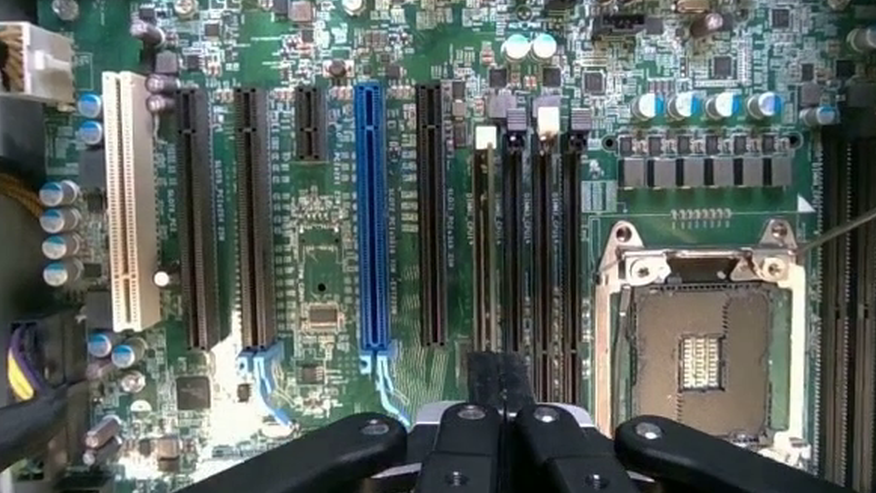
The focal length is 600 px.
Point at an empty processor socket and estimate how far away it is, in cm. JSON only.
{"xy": [700, 356], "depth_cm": 21.3}
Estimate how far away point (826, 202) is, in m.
0.212
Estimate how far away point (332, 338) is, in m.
0.214
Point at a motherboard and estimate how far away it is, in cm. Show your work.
Location: (329, 273)
Opposite edges: (44, 224), (822, 180)
Apparent size = √((822 − 44)² + (224 − 180)²) = 779 px
Physical size ≈ 27.5 cm
Distance = focal length × physical size / apparent size = 600 × 27.5 / 779 = 21.2 cm
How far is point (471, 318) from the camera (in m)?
0.213
